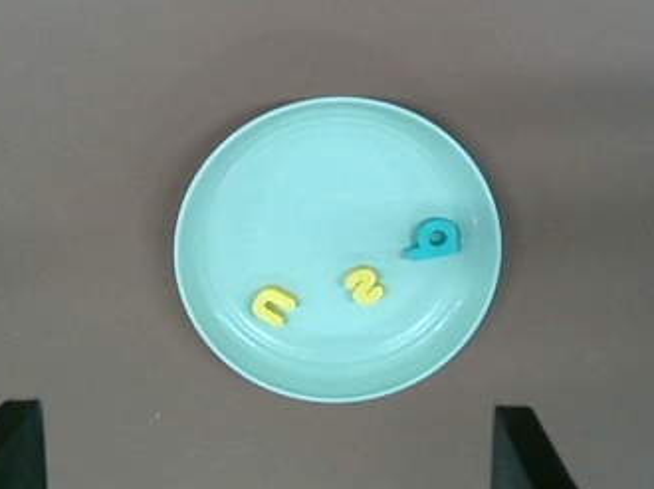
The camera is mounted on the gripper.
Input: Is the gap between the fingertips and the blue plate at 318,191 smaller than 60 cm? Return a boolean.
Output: true
